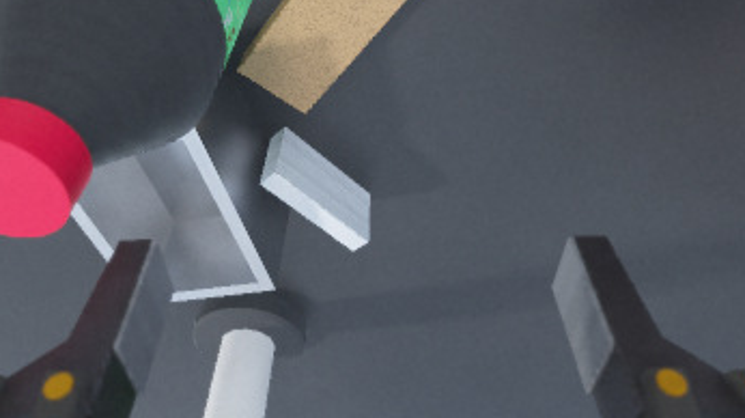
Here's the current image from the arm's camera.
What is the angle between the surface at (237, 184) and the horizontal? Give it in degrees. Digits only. 89
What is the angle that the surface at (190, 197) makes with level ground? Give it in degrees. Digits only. 0
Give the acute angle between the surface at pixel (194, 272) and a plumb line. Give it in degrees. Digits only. 0
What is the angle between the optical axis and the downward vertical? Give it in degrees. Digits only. 44
